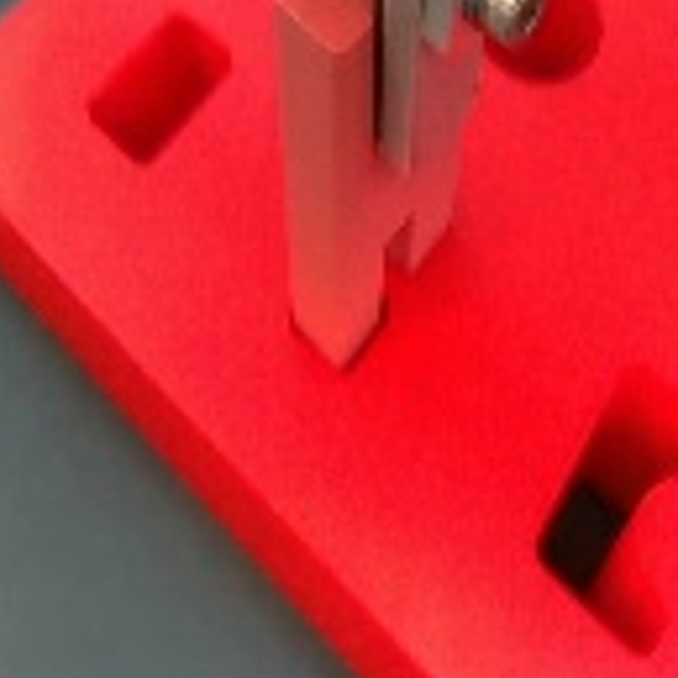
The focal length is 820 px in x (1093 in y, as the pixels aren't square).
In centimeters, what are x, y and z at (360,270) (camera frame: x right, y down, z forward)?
(0.4, -1.1, 16.6)

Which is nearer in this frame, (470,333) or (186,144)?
(470,333)

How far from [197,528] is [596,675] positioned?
10.6 centimetres

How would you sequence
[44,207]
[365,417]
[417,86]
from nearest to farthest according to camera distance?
[417,86] → [365,417] → [44,207]

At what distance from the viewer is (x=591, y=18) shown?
221mm

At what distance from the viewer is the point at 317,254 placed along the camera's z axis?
16.0 cm

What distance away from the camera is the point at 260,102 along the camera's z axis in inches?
8.10

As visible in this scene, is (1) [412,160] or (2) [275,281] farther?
(2) [275,281]

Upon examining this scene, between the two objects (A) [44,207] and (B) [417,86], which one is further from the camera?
(A) [44,207]

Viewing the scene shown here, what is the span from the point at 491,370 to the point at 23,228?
0.366 ft

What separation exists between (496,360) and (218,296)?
63 mm

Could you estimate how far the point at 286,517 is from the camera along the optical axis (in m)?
0.167

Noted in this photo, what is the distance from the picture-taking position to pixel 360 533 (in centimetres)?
16.5

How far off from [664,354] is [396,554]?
68mm

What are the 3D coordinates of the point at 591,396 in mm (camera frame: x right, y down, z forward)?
(53, 9, 175)

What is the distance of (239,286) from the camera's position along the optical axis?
0.186m

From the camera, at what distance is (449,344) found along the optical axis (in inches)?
7.10

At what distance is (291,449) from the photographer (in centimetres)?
17.2

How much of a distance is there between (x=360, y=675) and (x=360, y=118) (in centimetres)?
10.7

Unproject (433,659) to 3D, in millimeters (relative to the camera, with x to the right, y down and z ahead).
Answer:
(18, 44, 157)

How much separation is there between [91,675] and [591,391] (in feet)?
0.422

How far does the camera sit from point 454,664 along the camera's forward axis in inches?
6.15

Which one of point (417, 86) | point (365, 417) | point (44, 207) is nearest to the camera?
point (417, 86)
